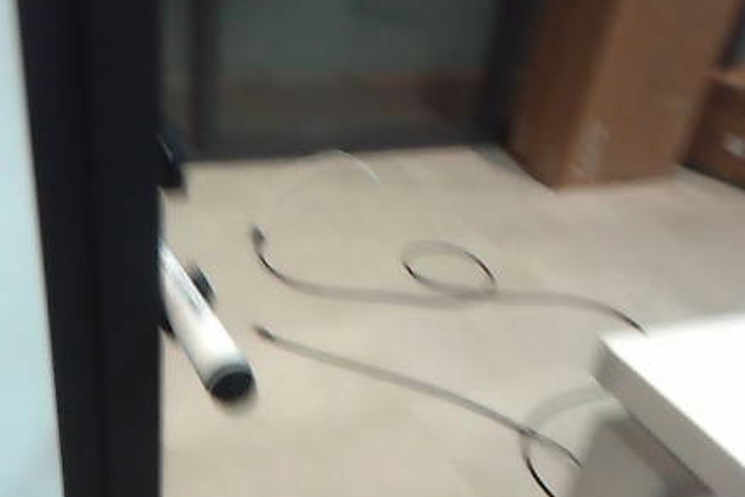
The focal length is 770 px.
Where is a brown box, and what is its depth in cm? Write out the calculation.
Pixel: (634, 29)
Endpoints: (536, 39), (705, 84)
Apparent span = √((705 - 536)² + (84 - 39)²) = 175 px
Real span ≈ 54.5 cm
Depth = focal length × real span / apparent span = 770 × 54.5 / 175 = 239.8 cm
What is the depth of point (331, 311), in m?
1.842
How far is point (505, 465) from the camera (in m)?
1.454
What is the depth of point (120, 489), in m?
0.299
